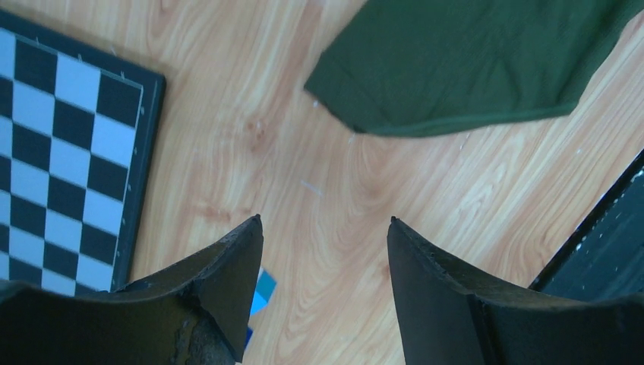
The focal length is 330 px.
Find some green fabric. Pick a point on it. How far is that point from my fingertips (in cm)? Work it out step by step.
Where the fingertips would meet: at (324, 224), depth ~ 14.9 cm
Green fabric: at (434, 68), depth ~ 23.4 cm
Ahead = object depth - fingertip depth = 23.4 - 14.9 = 8.5 cm
Right of the fingertips ~ 7.8 cm
Down from the fingertips ~ -10.1 cm
Total distance = sqrt(ahead**2 + right**2 + down**2) = sqrt(8.5**2 + 7.8**2 + (-10.1)**2) = 15.3 cm
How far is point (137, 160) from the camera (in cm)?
27.6
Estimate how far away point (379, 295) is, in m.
0.313
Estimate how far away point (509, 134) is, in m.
0.251
